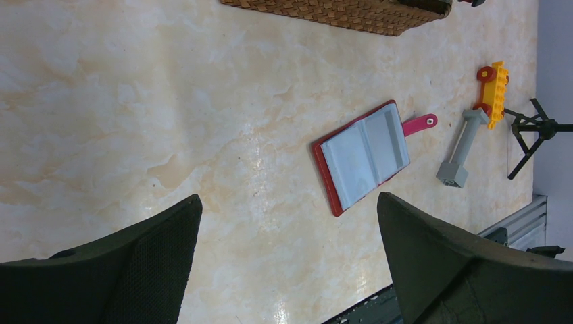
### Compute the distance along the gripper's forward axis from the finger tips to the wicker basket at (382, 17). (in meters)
Roughly 0.261 meters.

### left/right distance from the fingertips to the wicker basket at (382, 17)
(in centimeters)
Around 10.5 centimeters to the right.

